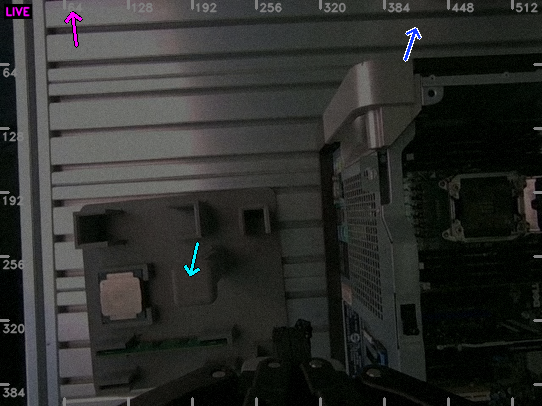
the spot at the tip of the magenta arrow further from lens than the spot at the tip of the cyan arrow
yes

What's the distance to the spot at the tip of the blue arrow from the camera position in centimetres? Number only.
38.8

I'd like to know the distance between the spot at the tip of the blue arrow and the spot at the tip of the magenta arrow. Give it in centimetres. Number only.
40.0

